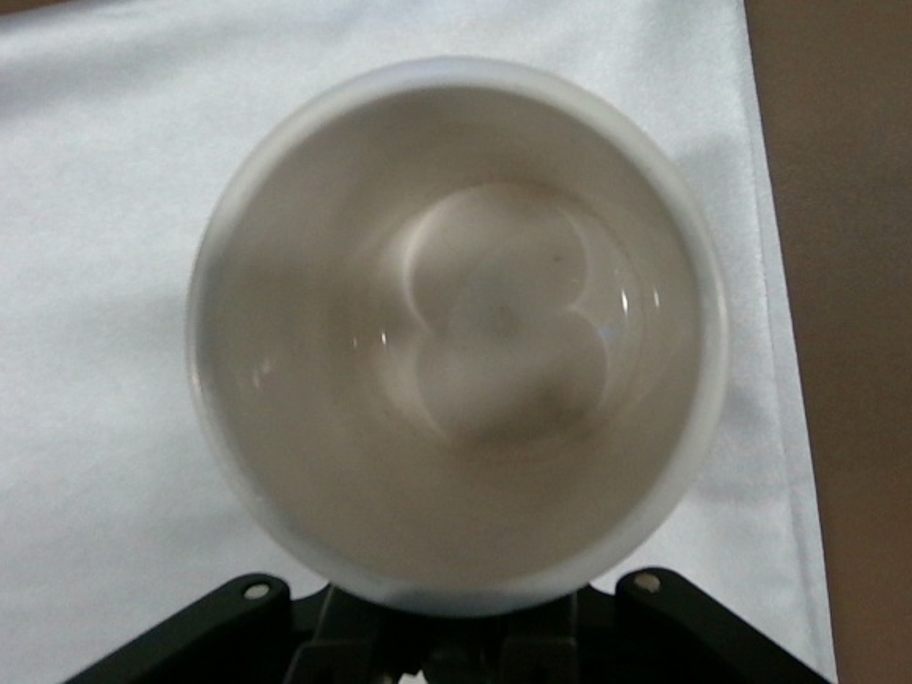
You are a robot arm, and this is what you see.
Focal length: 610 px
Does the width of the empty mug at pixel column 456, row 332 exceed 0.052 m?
Yes
